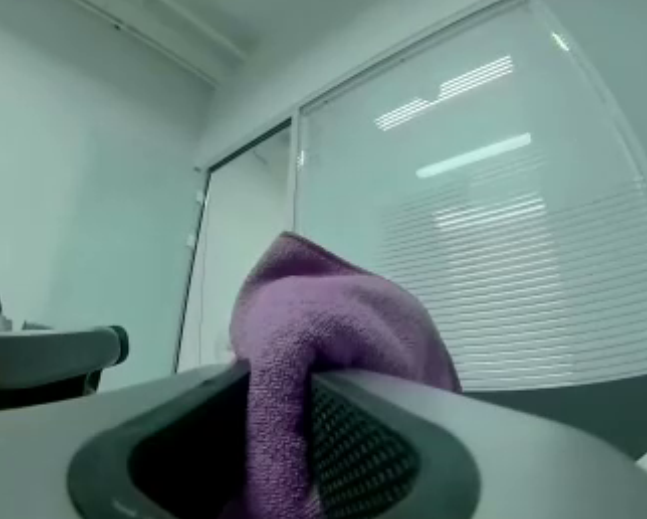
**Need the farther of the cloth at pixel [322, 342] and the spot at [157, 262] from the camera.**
the spot at [157, 262]

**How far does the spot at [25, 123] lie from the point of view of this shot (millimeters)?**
~1162mm

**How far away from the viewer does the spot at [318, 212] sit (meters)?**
~1.311m

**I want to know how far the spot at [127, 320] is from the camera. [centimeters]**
~156.1cm

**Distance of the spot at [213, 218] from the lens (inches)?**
~88.2in

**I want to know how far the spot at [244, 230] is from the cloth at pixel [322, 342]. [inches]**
~92.8in

